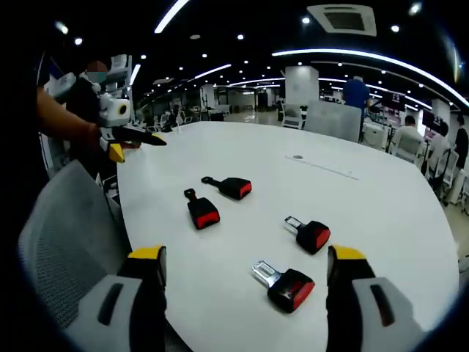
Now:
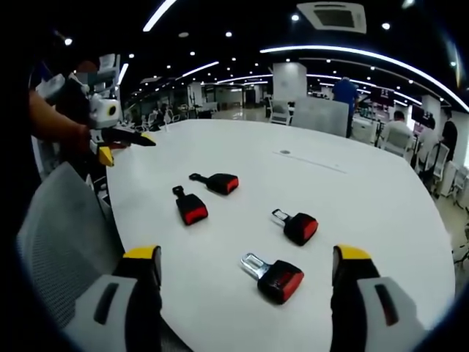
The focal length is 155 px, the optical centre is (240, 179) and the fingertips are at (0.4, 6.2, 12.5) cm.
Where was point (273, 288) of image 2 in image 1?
[284, 297]
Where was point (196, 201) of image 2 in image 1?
[208, 205]
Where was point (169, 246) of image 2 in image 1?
[179, 250]
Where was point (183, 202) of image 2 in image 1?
[195, 206]
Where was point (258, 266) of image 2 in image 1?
[269, 274]
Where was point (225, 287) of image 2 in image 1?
[234, 294]
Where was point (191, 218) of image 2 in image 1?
[203, 223]
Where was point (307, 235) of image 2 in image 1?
[319, 244]
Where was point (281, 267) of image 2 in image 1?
[292, 276]
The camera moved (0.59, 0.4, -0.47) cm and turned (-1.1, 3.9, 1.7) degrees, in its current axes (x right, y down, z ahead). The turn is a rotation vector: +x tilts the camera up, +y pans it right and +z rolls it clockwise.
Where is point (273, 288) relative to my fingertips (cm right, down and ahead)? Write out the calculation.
In image 1: (284, 297)
Lens distortion: too large to triangulate
Estimated depth ≈ 14.7 cm
Right of the camera ≈ 4.0 cm
Down from the camera ≈ 12.7 cm
From the fingertips = (right, down, depth) - fingertips = (4.0, 12.7, 14.7) - (0.4, 6.2, 12.5) = (3.6, 6.5, 2.2) cm
If I closed now, would that point be between the fingertips? no
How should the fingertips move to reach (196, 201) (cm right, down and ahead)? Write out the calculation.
In image 1: (208, 205)
Lens distortion: small
Corrected for the turn = (208, 205) rotated by (1.1, -3.9, -1.7) degrees = (198, 203)
Disparity in x = 198 - 196 = 2 px, too small to triangulate
Estimated depth ≈ 29.8 cm
Right of the camera ≈ -8.7 cm
Down from the camera ≈ 4.3 cm
From the fingertips = (right, down, depth) - fingertips = (-8.7, 4.3, 29.8) - (0.4, 6.2, 12.5) = (-9.1, -1.9, 17.3) cm
If I closed now, would that point be between the fingertips? no
